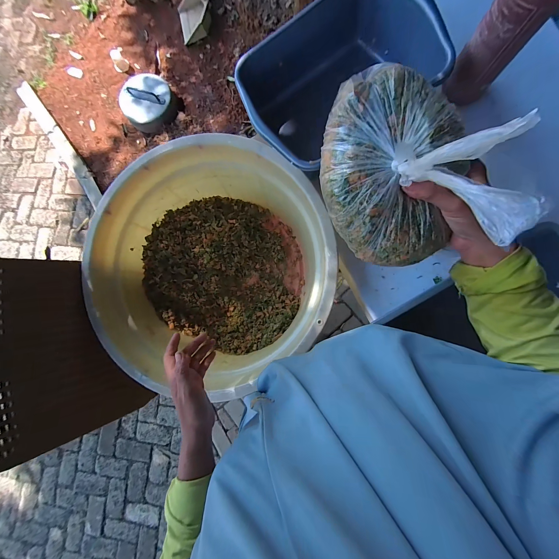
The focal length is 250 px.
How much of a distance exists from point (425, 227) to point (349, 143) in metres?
0.124

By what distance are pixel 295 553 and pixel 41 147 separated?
2.403 meters

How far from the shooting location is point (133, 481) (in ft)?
4.483

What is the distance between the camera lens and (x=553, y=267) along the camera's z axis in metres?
0.411

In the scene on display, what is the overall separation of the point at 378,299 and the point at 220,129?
1.444 meters

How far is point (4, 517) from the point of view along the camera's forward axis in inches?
56.06

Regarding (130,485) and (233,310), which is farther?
(130,485)

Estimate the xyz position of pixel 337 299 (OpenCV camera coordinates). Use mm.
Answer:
(300, 103, 1283)

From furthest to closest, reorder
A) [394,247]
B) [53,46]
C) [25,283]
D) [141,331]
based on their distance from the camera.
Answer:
[53,46] → [141,331] → [25,283] → [394,247]

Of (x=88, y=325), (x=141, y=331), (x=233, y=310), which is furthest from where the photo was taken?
(x=233, y=310)

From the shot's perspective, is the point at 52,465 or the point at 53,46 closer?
the point at 52,465

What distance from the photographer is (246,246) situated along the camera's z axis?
0.696m

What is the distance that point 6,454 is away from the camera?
1.278 feet

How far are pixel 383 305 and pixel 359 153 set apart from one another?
337 mm

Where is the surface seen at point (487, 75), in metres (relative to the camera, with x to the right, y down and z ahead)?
(0.363, -0.356, 0.435)

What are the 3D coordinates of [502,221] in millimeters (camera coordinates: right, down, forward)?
(149, -39, 167)

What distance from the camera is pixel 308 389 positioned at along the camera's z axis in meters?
0.332

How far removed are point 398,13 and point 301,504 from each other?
73.4 centimetres

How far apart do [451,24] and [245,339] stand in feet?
3.097

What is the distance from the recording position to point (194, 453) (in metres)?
0.324

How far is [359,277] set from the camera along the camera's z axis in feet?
1.707

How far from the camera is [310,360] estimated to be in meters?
0.410
